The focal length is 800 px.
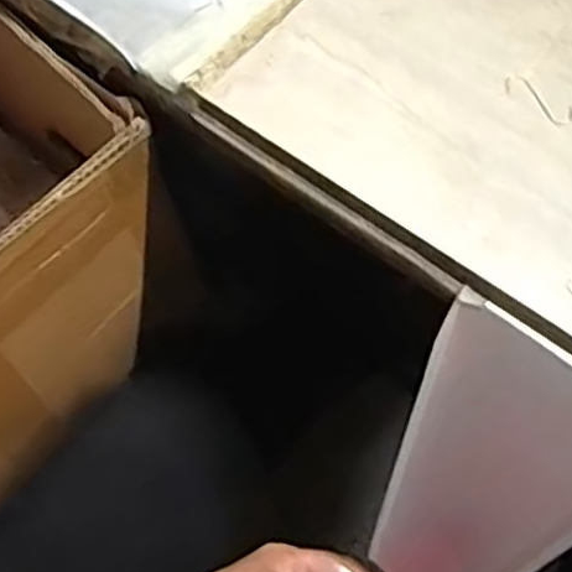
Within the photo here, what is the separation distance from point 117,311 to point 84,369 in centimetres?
4.9

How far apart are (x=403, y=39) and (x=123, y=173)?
190 millimetres

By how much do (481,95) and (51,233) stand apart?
26.3cm

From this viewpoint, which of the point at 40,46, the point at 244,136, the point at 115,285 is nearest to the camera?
the point at 244,136

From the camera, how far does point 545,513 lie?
1.310 feet

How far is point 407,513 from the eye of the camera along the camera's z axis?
43.5 centimetres

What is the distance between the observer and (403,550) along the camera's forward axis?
0.443 meters

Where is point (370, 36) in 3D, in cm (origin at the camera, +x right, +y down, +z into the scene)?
(5.0, -14.7, 46.1)

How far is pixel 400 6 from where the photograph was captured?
0.469 m

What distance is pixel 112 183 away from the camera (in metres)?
0.496

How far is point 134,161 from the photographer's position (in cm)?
50.2

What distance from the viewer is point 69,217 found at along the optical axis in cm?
48.6

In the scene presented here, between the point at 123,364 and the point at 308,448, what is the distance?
174mm

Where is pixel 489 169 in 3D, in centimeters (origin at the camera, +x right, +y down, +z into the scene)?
(10.8, -6.2, 42.0)

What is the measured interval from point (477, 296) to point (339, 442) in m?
0.321

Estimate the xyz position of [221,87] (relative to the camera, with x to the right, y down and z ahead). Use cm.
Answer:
(-3.8, -11.5, 45.7)

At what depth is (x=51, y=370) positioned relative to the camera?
57.0cm

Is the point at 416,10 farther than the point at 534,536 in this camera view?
Yes

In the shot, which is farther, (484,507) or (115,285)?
(115,285)

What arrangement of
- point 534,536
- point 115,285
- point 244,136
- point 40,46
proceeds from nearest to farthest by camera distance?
point 534,536, point 244,136, point 40,46, point 115,285

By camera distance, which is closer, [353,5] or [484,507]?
[484,507]

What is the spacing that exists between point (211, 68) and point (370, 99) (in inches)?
3.80

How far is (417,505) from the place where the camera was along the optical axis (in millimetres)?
430
